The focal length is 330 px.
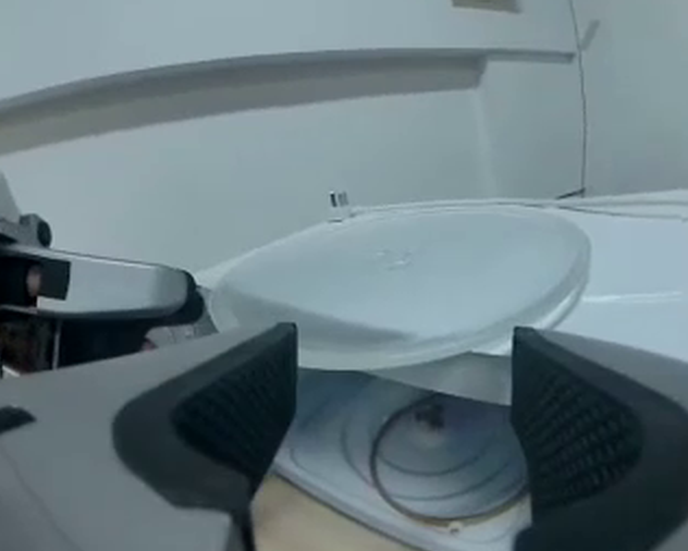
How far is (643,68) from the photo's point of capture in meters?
0.920

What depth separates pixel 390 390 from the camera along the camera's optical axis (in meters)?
0.431

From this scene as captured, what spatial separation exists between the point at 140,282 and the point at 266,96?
3.743ft

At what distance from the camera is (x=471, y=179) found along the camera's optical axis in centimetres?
140.9

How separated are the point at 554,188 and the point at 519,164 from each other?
277mm

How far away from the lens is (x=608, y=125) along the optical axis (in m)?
1.210

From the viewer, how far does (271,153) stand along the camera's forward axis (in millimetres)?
1159

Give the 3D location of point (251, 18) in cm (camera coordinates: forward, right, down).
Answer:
(86.2, -34.6, -80.9)

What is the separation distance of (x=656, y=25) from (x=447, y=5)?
1.023 meters

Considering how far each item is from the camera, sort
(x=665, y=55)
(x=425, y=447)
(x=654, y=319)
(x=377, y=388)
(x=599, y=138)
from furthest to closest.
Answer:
1. (x=599, y=138)
2. (x=665, y=55)
3. (x=377, y=388)
4. (x=425, y=447)
5. (x=654, y=319)

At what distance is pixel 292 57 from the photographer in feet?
3.238

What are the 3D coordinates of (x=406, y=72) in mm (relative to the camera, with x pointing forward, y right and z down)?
(1176, 243, -837)

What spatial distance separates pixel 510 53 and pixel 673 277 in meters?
1.568

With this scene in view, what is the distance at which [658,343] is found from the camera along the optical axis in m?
0.095

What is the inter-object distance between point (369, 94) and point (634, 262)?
49.44 inches

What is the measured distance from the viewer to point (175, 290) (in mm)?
173

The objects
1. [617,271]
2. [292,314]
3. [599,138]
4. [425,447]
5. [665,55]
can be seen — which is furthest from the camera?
[599,138]

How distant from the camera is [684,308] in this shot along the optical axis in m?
0.101

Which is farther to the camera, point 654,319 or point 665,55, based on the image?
point 665,55

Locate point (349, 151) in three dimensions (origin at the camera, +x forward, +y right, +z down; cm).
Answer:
(122.8, 1.2, -47.9)

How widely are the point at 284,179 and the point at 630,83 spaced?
1680 millimetres

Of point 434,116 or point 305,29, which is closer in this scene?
point 305,29

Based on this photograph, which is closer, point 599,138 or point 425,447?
point 425,447
